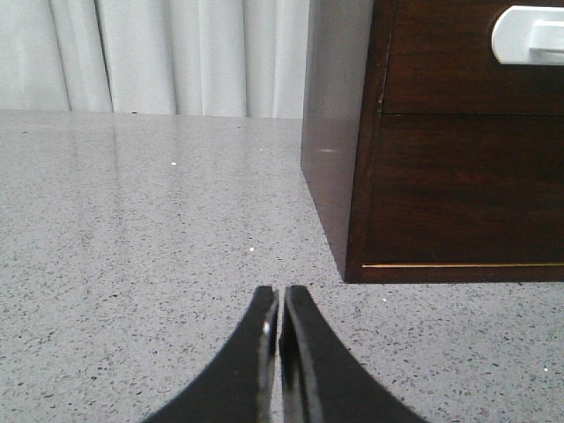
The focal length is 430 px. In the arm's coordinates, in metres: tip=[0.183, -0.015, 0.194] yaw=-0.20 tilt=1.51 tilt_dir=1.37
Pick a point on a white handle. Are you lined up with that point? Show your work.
White handle: pixel (529, 35)
Going straight down, the gripper lands: below the picture
Error right in the picture ≈ 0.131 m
Error up in the picture ≈ 0.152 m
Picture right, in the arm's axes = (cos(yaw), sin(yaw)) = (cos(-0.20), sin(-0.20)) = (0.980, -0.199)
Picture up, in the arm's axes = (-sin(yaw), cos(yaw)) = (0.199, 0.980)
Move = error right * picture right + error up * picture up = 0.131 * (0.980, -0.199) + 0.152 * (0.199, 0.980) = (0.159, 0.123) m
New position = tip + move = (0.183, -0.015) + (0.159, 0.123) = (0.342, 0.108) m
Length of the move = sqrt(0.159^2 + 0.123^2) = 0.201 m
Lined up (within 0.02 m)? 0.201 >= 0.02, so no
